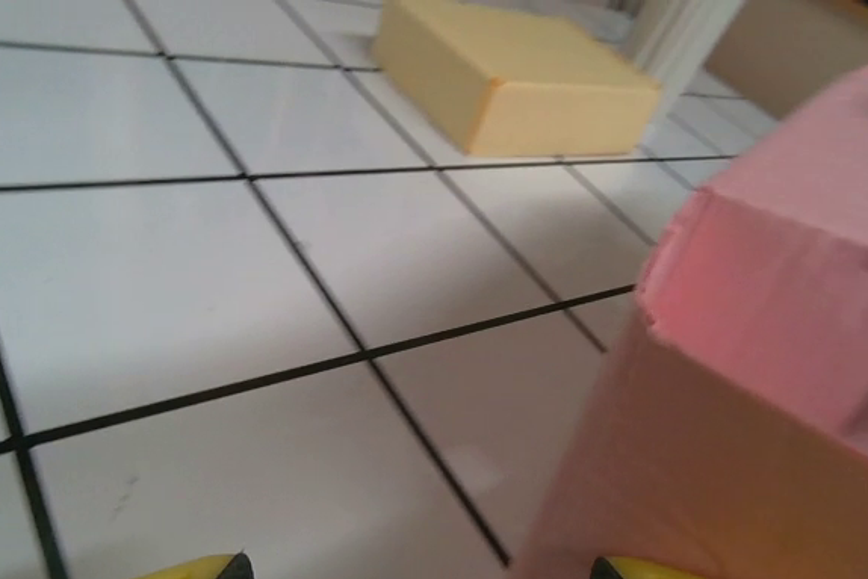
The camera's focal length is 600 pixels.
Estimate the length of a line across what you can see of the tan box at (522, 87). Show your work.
Actual span ≈ 17.4 cm
Opposite edges: (380, 64), (653, 109)
Span in the image = √((653 - 380)² + (109 - 64)²) = 277 px
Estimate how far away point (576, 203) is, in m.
0.326
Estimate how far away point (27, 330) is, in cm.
16.3
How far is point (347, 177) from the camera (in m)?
0.267
